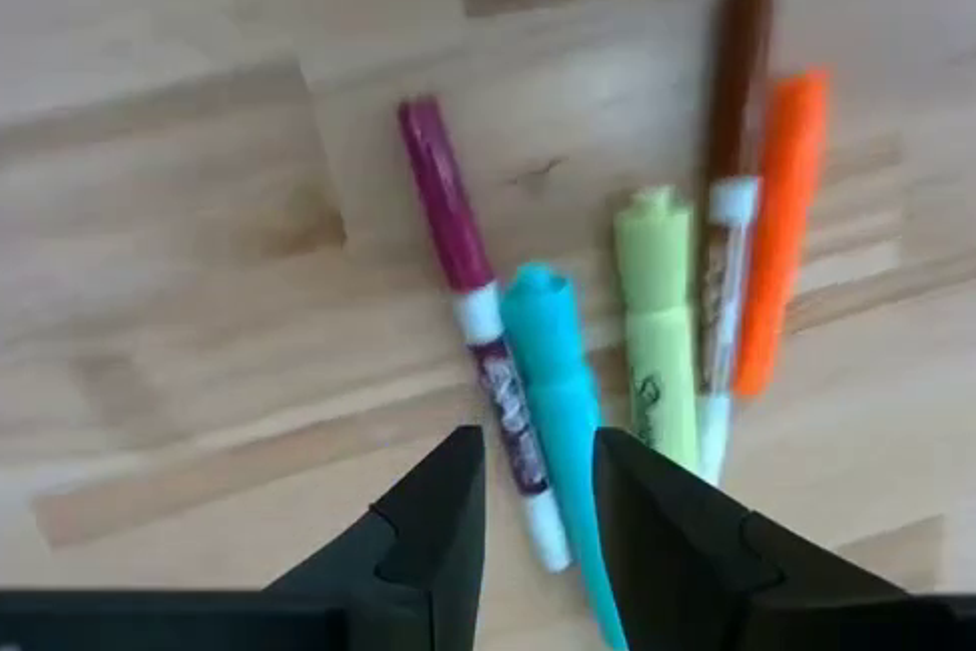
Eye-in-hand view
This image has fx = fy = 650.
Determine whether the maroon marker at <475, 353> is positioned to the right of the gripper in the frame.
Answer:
no
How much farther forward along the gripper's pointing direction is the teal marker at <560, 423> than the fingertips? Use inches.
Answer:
2.6 in
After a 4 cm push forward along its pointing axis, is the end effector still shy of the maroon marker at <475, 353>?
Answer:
yes
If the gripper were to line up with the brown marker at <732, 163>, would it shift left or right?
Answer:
right
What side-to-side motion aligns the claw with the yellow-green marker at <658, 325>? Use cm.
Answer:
right 3.5 cm
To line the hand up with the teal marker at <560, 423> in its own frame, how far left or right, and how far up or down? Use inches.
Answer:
right 0.4 in, down 1.0 in
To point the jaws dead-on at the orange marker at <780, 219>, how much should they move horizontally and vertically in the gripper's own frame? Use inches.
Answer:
right 2.7 in, up 1.1 in
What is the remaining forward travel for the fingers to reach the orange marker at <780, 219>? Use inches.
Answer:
3.2 in
